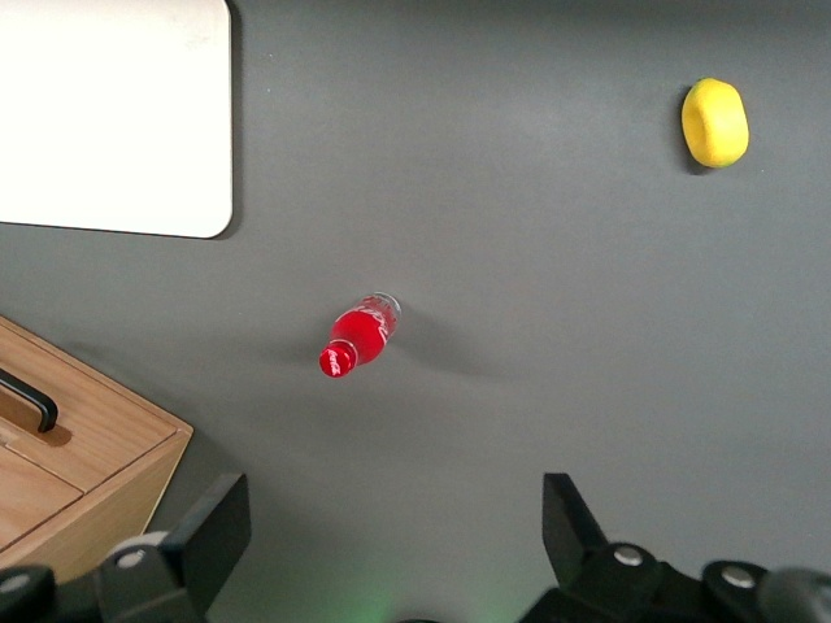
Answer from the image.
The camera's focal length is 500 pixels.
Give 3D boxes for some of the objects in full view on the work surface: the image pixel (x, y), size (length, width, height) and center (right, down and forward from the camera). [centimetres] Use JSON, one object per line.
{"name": "red soda bottle", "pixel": [360, 335], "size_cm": [4.6, 4.3, 19.1], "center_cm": [-4.5, 1.2, 49.3]}
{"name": "yellow lemon", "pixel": [714, 120], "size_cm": [8.4, 5.0, 3.9], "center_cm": [29.3, -18.7, 49.1]}

